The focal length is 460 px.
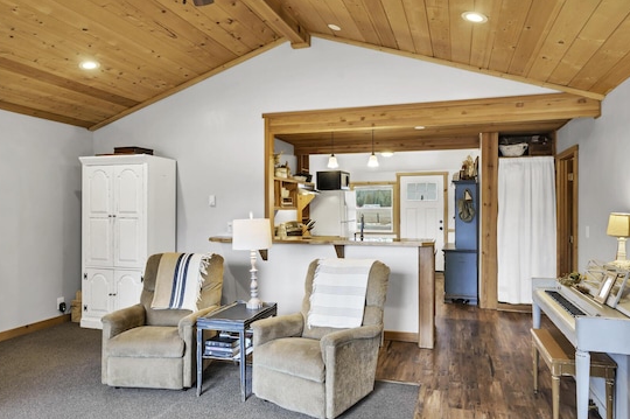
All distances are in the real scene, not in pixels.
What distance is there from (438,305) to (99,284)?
4176mm

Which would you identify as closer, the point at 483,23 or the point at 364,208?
the point at 483,23

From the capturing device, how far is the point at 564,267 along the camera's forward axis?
556 cm

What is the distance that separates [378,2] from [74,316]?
471cm

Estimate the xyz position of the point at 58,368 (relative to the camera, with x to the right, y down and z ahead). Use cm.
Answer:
(-213, 132, 383)

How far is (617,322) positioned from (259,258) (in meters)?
3.47

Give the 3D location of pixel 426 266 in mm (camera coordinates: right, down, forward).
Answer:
(1061, 544, 4358)

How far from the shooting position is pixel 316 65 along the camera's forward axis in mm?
4831

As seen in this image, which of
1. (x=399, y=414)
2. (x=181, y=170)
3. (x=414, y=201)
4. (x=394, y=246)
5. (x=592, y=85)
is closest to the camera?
(x=399, y=414)

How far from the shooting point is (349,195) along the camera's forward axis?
9.21 meters

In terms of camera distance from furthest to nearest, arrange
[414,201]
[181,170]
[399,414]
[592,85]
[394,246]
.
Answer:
[414,201]
[181,170]
[394,246]
[592,85]
[399,414]

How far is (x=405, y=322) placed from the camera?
4495mm

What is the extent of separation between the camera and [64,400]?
126 inches

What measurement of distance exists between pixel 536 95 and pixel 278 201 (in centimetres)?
290

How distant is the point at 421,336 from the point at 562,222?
255 cm

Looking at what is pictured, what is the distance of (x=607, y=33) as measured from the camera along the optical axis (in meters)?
2.65

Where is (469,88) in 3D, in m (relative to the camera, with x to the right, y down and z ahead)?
(1.48, -1.16, 4.35)

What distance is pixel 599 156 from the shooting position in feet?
13.4

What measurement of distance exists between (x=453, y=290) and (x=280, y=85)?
11.7 ft

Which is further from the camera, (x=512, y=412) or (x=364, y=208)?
(x=364, y=208)

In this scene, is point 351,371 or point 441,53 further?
point 441,53

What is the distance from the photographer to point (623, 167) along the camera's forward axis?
3.49m

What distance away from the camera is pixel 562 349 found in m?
2.78
